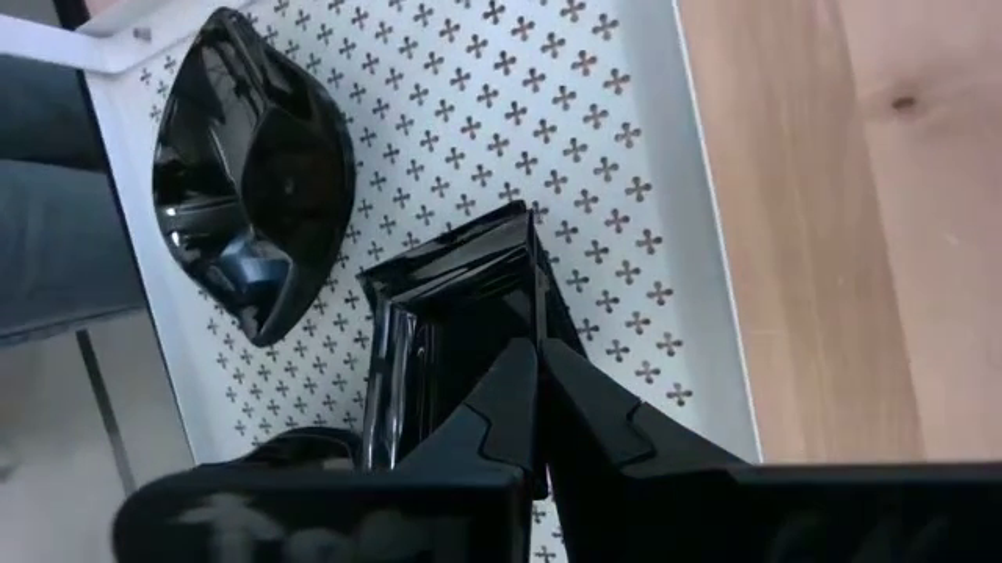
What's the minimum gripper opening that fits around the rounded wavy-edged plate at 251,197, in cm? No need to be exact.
8 cm.
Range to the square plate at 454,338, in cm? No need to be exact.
14 cm.
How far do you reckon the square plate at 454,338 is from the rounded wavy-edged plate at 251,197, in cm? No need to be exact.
8 cm.
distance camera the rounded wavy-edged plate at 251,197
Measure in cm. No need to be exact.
16 cm.
